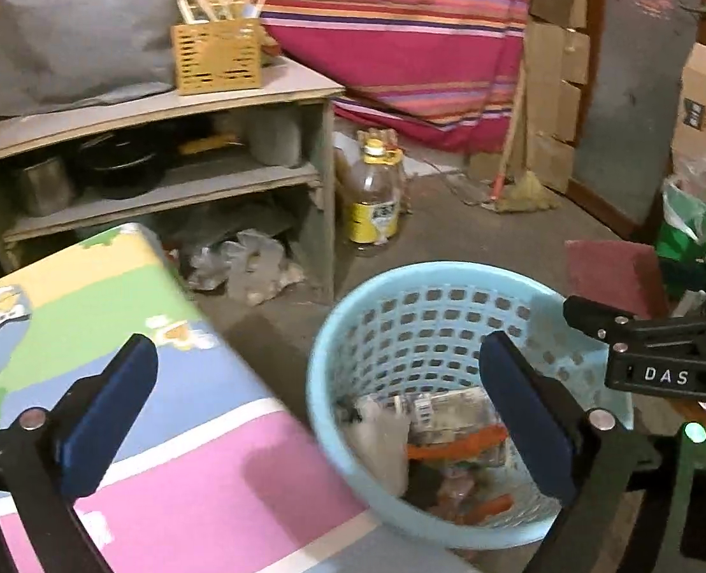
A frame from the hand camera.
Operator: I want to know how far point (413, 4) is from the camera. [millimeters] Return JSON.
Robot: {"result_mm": 924}
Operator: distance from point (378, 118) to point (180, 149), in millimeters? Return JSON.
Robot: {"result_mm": 690}
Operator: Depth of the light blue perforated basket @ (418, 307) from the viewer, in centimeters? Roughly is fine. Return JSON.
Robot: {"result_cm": 37}
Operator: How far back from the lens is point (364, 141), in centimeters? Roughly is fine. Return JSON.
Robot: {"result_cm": 108}
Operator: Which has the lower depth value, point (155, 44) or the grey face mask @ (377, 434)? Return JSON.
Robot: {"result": "grey face mask @ (377, 434)"}
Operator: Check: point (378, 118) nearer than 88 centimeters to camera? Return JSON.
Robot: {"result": false}
